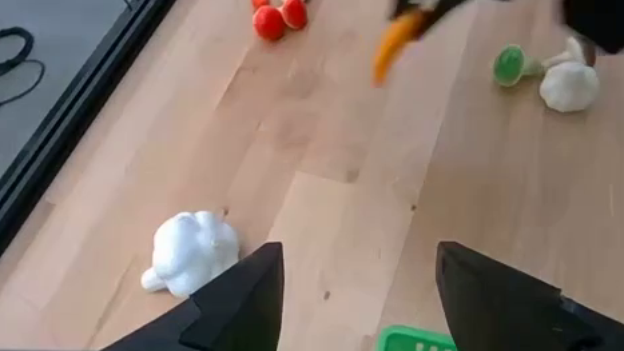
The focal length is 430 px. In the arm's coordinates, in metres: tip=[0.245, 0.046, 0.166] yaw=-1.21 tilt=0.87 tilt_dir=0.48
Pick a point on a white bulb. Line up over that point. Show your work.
White bulb: pixel (190, 250)
Going straight down, the gripper lands at: (375, 350)
Error right in the picture ~ -0.108 m
Error up in the picture ~ 0.062 m
Picture right, in the arm's axes = (cos(yaw), sin(yaw)) = (cos(-1.21), sin(-1.21)) = (0.353, -0.936)
Picture up, in the arm's axes = (-sin(yaw), cos(yaw)) = (0.936, 0.353)
Move = error right * picture right + error up * picture up = -0.108 * (0.353, -0.936) + 0.062 * (0.936, 0.353) = (0.020, 0.123) m
Target = tip + move = (0.245, 0.046) + (0.020, 0.123) = (0.265, 0.169) m
Length of the move = sqrt(0.020**2 + 0.123**2) = 0.125 m
Already lined up (within 0.02 m)? 0.125 >= 0.02, so no
